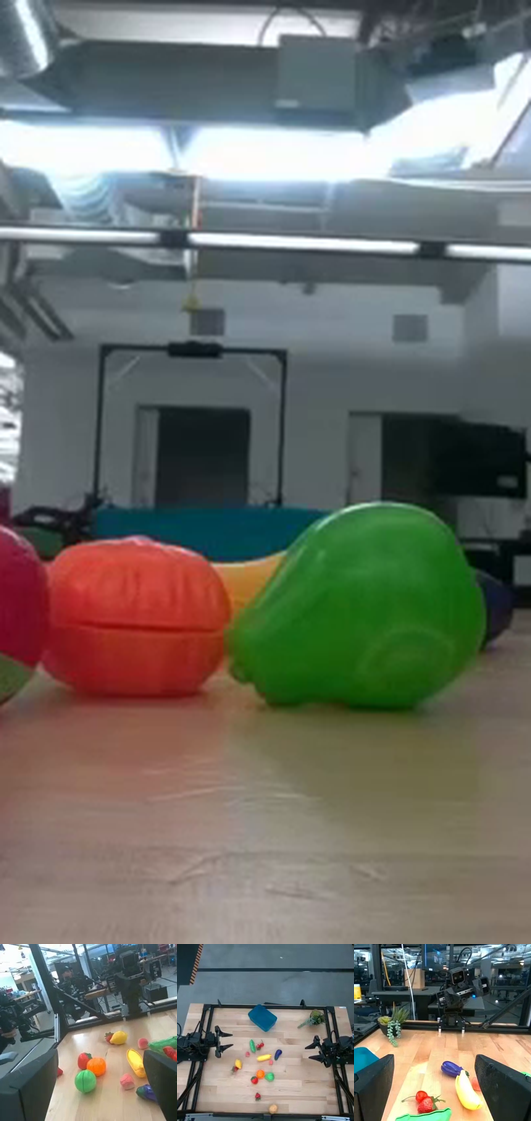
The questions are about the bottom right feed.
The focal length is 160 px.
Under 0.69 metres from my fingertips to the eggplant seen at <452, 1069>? yes
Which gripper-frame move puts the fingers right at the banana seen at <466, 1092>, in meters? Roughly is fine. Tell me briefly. 0.08 metres to the right, 0.15 metres down and 0.15 metres forward in the hand's frame.
